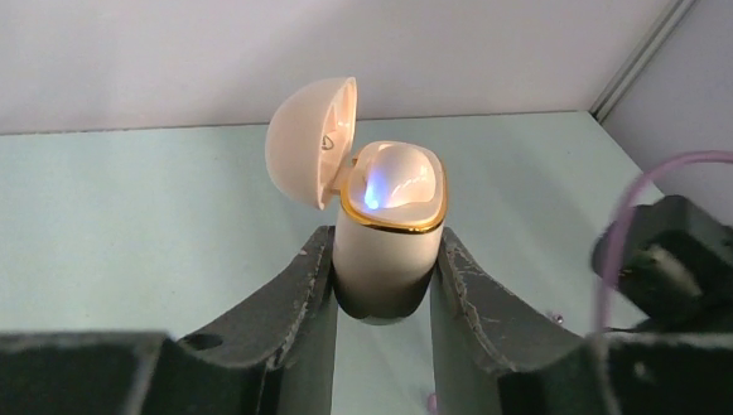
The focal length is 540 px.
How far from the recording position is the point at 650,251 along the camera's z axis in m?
0.309

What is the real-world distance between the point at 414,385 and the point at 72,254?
1.130ft

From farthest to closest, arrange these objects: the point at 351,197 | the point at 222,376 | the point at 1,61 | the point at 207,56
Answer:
1. the point at 207,56
2. the point at 1,61
3. the point at 351,197
4. the point at 222,376

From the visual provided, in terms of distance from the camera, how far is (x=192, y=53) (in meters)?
0.602

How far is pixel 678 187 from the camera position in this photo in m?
0.936

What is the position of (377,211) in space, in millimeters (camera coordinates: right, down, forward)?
(2, 1, 107)

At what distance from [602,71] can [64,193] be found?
2.818 ft

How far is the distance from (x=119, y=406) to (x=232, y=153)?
65.1 centimetres

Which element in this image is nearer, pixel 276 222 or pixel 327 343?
pixel 327 343

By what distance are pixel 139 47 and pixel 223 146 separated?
0.149 metres

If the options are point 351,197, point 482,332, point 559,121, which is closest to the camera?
point 482,332

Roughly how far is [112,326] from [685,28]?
957 mm

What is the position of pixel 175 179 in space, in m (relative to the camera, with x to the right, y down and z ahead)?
(-0.210, -0.032, 0.612)

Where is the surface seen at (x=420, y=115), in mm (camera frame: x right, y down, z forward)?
(85, -144, 838)

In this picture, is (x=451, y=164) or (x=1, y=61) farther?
(x=451, y=164)

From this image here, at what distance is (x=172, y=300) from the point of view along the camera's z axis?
0.518 meters

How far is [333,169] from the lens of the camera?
4.54 inches

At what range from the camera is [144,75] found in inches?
23.60

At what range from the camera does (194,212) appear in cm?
59.1

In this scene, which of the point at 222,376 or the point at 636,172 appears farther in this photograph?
the point at 636,172

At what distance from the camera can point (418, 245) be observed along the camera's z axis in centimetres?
10.8

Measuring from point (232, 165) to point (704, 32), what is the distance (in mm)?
791

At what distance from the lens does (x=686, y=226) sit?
0.302 m
